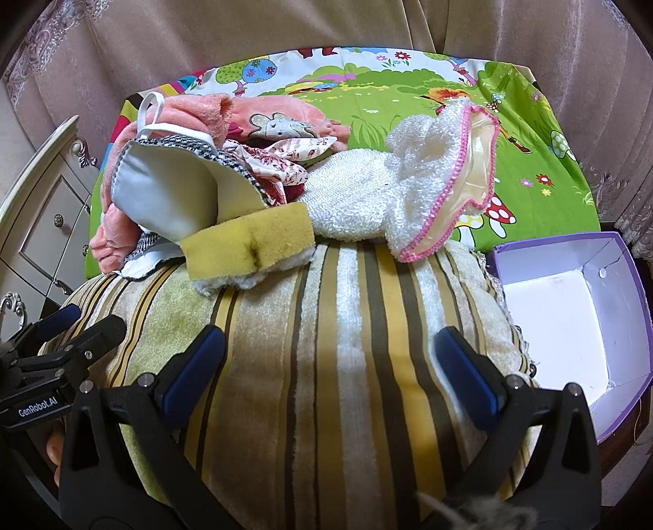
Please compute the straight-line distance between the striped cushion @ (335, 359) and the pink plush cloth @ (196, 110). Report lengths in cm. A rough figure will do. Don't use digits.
Sixteen centimetres

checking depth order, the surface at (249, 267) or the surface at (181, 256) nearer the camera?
The surface at (249, 267)

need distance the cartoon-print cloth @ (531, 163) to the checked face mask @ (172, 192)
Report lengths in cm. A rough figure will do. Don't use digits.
Forty-four centimetres

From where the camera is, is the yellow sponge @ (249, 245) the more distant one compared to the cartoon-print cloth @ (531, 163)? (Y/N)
N

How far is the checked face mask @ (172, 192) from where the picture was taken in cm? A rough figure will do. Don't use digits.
Ten centimetres

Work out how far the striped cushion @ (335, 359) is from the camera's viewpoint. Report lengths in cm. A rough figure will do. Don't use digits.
Nine centimetres

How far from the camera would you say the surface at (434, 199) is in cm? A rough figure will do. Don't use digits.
Ten centimetres

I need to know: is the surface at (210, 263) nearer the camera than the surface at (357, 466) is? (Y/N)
N

